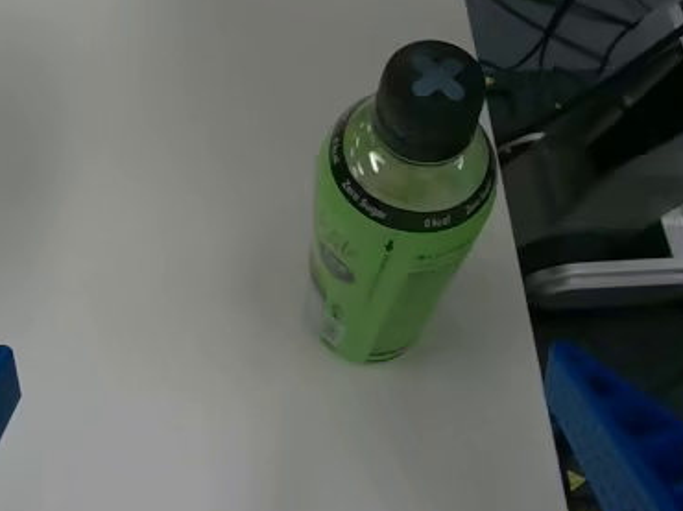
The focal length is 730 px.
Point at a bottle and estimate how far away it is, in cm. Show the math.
Position in the image: (401, 229)
Edge pixels: (314, 197), (491, 206)
Apparent span = √((491 - 314)² + (206 - 197)²) = 177 px
Real span ≈ 6.0 cm
Distance from the camera = focal length · real span / apparent span = 730 · 6.0 / 177 = 24.7 cm
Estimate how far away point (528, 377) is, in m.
0.370
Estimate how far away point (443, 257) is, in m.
0.246
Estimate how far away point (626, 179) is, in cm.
68.9
